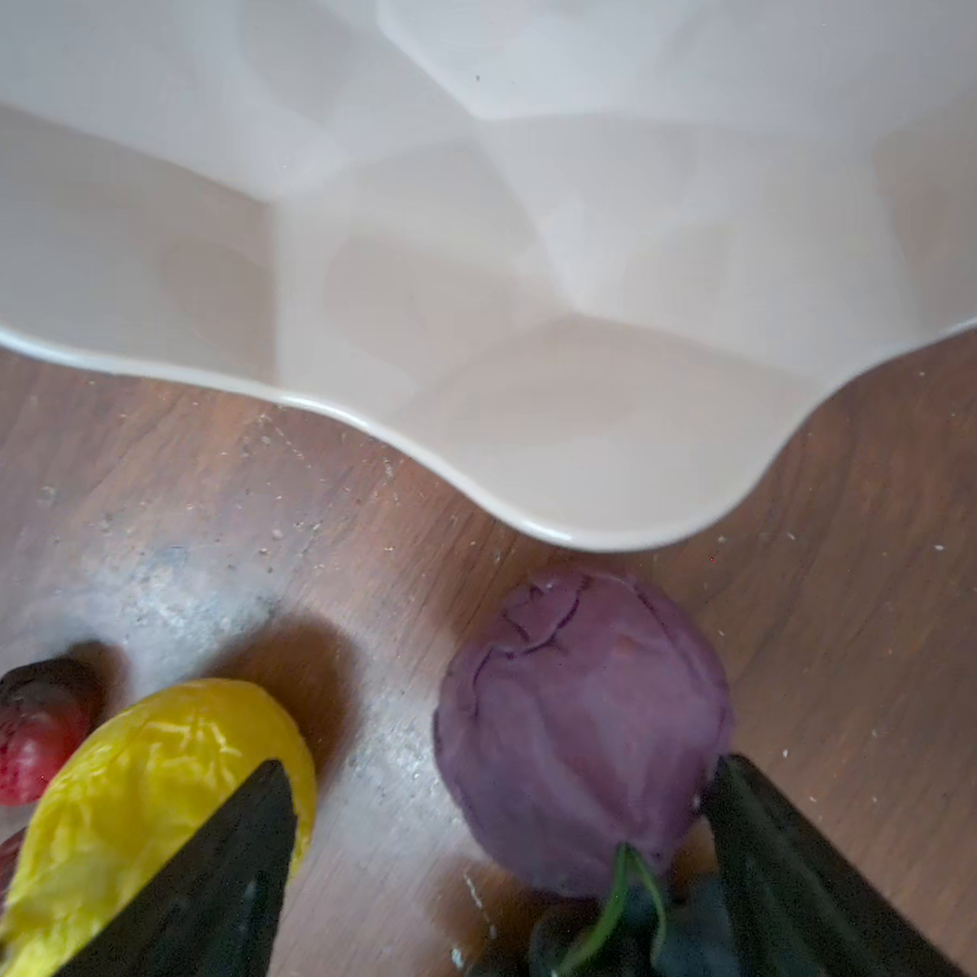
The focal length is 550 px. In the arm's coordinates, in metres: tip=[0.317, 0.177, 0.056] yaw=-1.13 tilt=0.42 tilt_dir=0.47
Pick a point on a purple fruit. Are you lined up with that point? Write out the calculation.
Purple fruit: pixel (583, 720)
Going straight down, the gripper lands at: (495, 776)
Offset right in the image ≈ 0.015 m
Offset up in the image ≈ 0.011 m
Image right, in the arm's axes = (cos(yaw), sin(yaw)) = (cos(-1.13), sin(-1.13)) = (0.427, -0.904)
Image up, in the arm's axes = (-sin(yaw), cos(yaw)) = (0.904, 0.427)
Move = offset right * image right + offset up * image up = 0.015 * (0.427, -0.904) + 0.011 * (0.904, 0.427) = (0.016, -0.009) m
Goal = tip + move = (0.317, 0.177) + (0.016, -0.009) = (0.333, 0.168) m
Distance to move = sqrt(0.016^2 + (-0.009)^2) = 0.018 m
Lined up (within 0.02 m)? 0.018 < 0.02, so yes
